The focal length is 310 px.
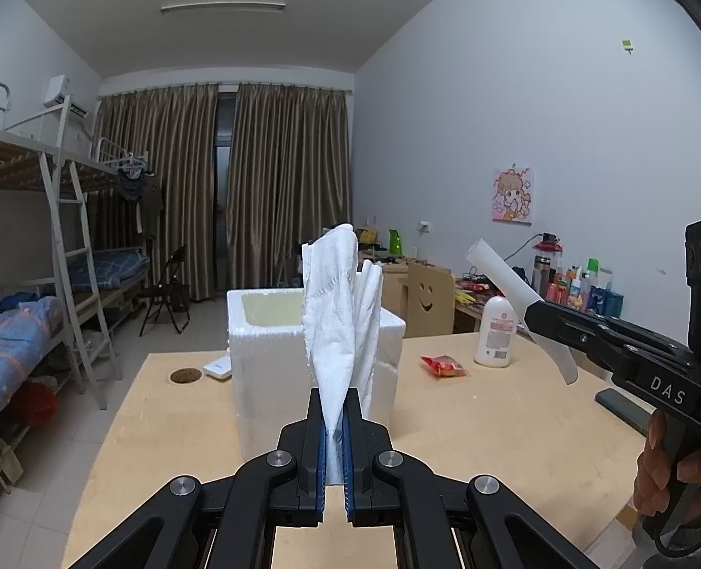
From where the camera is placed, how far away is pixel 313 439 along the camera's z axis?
0.09m

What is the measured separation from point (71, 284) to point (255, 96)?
288.6cm

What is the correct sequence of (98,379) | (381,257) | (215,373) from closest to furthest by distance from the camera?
(215,373), (98,379), (381,257)

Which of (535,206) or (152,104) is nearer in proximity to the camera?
(535,206)

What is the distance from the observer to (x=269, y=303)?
0.41 metres

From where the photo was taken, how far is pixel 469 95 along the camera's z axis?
1.68 meters

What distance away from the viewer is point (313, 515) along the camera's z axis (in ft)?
0.21

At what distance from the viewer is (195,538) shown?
50 millimetres

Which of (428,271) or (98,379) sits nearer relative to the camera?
(428,271)

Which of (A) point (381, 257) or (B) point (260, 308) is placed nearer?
(B) point (260, 308)

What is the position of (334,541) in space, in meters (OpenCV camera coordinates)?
(-0.010, 0.220, 0.201)

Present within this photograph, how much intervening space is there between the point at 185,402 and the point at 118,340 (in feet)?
8.18

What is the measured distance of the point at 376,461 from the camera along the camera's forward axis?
0.246ft

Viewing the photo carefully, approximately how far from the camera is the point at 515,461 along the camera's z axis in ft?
1.00

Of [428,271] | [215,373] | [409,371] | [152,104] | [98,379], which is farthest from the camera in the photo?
[152,104]

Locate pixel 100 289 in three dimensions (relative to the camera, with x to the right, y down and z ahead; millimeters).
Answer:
(-2209, -19, 2126)

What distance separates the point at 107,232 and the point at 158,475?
383.9 cm

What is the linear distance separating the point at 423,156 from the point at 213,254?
2.60 metres

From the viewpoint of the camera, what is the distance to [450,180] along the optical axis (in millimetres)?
1991

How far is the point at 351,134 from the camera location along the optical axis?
3719 mm

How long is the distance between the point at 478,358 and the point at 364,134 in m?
3.37

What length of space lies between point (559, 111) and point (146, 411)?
182.3 cm

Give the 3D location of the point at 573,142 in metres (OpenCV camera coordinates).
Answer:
(1.029, -0.683, 1.053)
